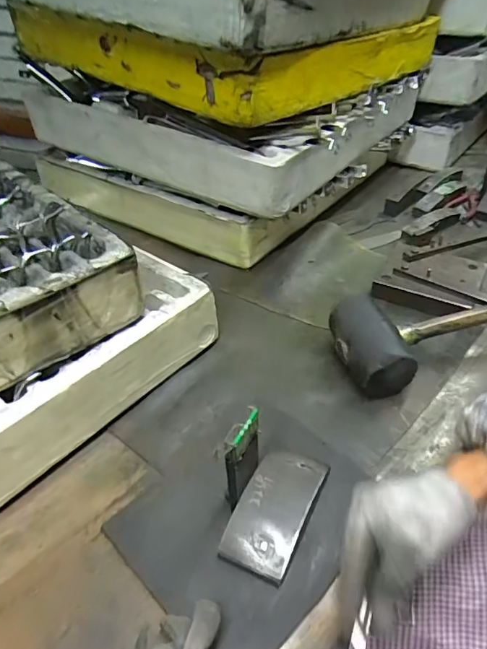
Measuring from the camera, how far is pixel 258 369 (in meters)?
0.57

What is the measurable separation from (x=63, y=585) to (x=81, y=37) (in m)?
0.71

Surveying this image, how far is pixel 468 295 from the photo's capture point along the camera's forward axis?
0.61 m

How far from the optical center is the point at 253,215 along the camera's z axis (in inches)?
26.43

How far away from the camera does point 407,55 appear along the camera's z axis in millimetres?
801

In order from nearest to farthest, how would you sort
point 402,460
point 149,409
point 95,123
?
point 402,460, point 149,409, point 95,123

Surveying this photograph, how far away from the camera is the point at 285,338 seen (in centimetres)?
61.4

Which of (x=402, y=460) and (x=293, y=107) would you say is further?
(x=293, y=107)

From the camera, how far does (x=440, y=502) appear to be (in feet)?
1.04

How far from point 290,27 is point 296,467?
0.48 m

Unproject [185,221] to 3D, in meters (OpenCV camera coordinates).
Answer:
(-0.094, -0.170, 0.750)

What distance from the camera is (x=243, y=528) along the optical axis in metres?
0.39

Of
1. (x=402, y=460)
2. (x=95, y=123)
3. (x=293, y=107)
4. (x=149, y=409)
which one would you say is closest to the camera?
(x=402, y=460)

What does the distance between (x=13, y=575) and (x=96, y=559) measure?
0.219 feet

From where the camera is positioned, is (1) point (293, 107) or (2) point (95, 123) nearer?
(1) point (293, 107)

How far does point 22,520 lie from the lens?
1.458ft

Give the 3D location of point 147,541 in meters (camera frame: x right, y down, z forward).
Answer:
(-0.084, 0.193, 0.415)

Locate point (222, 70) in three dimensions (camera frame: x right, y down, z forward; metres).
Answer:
(-0.025, -0.303, 0.536)

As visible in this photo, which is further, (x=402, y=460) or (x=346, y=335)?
(x=346, y=335)

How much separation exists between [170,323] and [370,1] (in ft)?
1.91

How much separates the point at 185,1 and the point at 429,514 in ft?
1.78

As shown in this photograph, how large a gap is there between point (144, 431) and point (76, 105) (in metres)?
0.57

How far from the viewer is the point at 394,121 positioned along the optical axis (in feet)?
2.83
